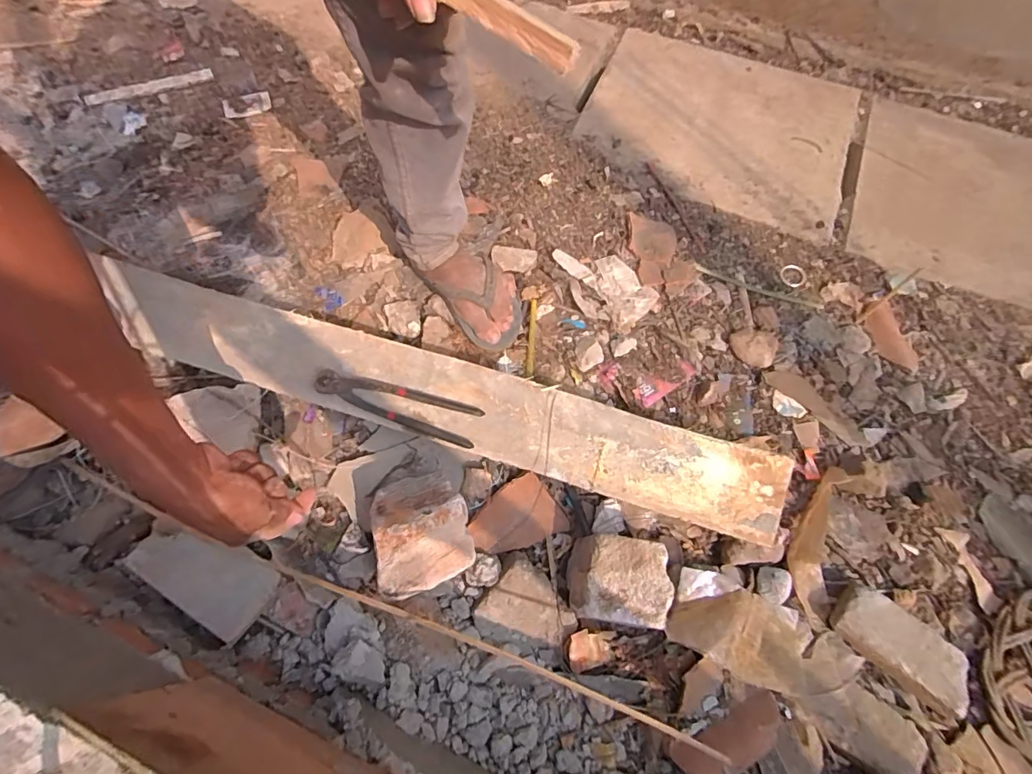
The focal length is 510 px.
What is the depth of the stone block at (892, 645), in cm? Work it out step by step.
Edge pixels: (839, 600), (970, 701)
Physical span ≈ 20.6 cm
Span in the image = √((970 − 839)² + (701 − 600)²) = 165 px
Distance from the camera = focal length × physical span / span in the image = 510 × 20.6 / 165 = 63.7 cm
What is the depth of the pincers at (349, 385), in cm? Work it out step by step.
Edge pixels: (317, 391), (471, 441)
Physical span ≈ 22.0 cm
Span in the image = √((471 − 317)² + (441 − 391)²) = 162 px
Distance from the camera = focal length × physical span / span in the image = 510 × 22.0 / 162 = 69.3 cm
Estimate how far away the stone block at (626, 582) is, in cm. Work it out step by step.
Edge pixels: (566, 583), (673, 583)
Physical span ≈ 13.4 cm
Span in the image = 673 − 566 = 107 px
Distance from the camera = focal length × physical span / span in the image = 510 × 13.4 / 107 = 63.9 cm
